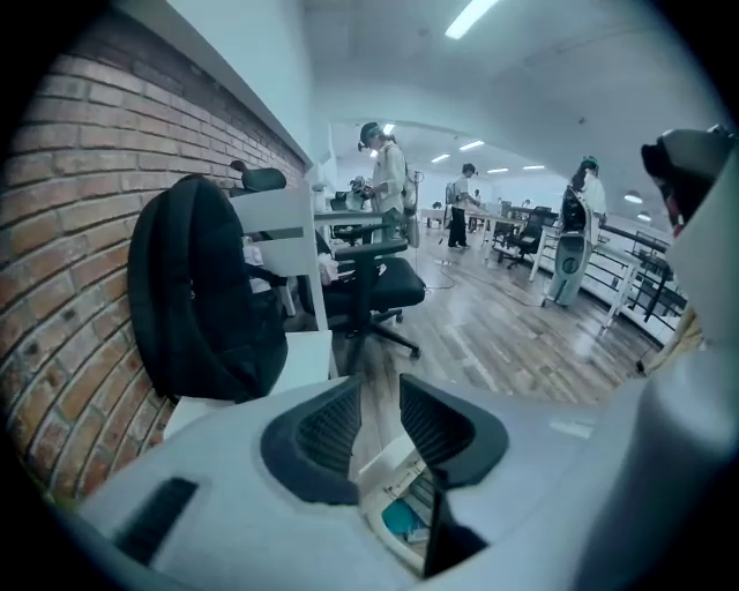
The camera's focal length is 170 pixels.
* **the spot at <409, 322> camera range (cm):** 122.6
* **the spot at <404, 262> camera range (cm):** 98.1
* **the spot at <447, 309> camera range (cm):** 135.8
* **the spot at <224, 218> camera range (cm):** 27.0
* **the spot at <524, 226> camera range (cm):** 229.2
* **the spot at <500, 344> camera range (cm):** 97.2
